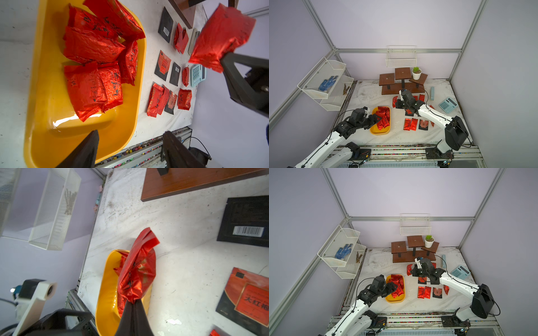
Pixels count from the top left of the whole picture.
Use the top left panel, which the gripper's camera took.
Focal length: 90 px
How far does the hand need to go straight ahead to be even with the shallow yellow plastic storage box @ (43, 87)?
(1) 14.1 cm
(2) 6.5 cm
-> 2
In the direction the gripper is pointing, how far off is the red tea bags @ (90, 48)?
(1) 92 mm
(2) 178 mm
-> 1
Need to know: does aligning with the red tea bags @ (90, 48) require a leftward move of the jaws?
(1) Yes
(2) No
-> 1
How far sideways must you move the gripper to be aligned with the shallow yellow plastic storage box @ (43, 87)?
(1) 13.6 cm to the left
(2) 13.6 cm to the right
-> 1
